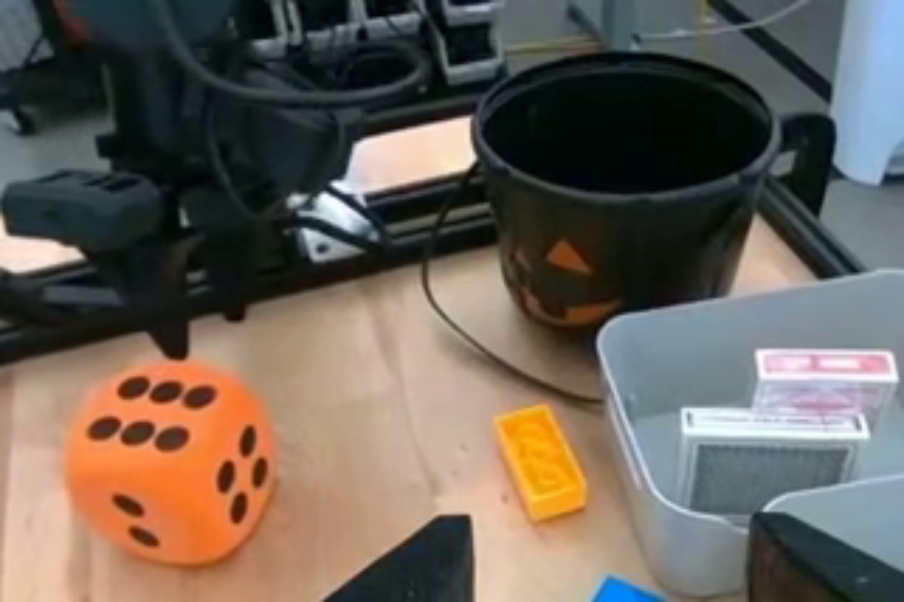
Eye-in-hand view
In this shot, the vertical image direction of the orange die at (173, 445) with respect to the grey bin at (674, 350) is down.
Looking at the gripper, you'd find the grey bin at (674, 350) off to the right in this shot.
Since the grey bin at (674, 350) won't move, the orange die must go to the right in the image to meet it.
